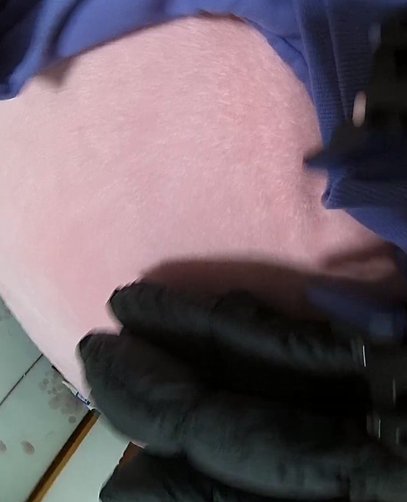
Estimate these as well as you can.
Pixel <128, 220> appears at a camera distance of 20 cm.
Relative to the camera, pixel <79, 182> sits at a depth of 20 cm.
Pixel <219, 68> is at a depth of 11 cm.
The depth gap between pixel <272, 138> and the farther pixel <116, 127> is 4 cm.
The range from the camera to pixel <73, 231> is 25 cm.
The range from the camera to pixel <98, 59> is 13 cm.
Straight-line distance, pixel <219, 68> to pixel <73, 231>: 21 cm.
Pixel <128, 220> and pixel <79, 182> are 6 cm apart.
